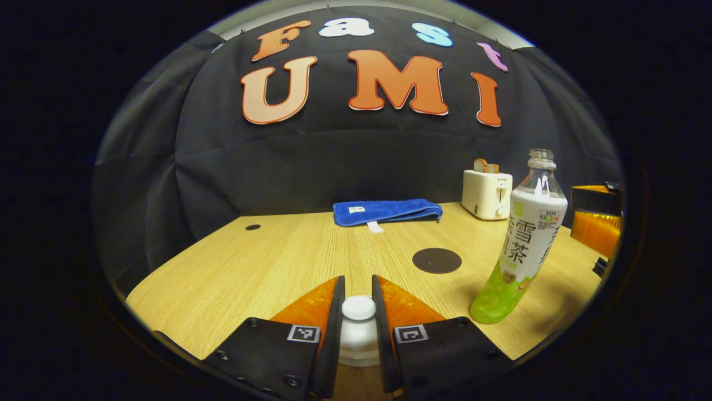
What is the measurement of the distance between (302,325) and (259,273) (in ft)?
0.946

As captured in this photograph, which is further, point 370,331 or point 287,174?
point 287,174

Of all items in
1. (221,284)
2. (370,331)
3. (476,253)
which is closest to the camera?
(370,331)

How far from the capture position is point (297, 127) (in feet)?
1.789

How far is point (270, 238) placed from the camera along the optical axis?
0.456 m

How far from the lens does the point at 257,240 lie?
0.436m

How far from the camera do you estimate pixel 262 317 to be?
173mm

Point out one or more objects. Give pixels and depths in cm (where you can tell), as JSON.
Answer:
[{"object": "bottle", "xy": [520, 240]}, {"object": "wooden table", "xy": [290, 250], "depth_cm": 38.8}]

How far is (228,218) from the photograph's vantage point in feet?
2.041

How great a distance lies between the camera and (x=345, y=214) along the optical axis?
589 mm

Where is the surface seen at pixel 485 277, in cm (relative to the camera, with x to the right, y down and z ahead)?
(22.2, 14.4, 22.3)

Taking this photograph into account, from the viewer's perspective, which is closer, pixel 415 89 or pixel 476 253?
pixel 476 253

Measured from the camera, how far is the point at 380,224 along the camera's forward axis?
54.6 centimetres

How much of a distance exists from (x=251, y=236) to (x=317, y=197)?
0.940 ft

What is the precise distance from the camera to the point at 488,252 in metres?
0.295

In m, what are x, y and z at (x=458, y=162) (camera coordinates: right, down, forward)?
(0.395, -0.179, 0.595)

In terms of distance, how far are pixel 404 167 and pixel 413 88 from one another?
0.346 meters

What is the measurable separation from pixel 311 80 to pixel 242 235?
2.120 ft
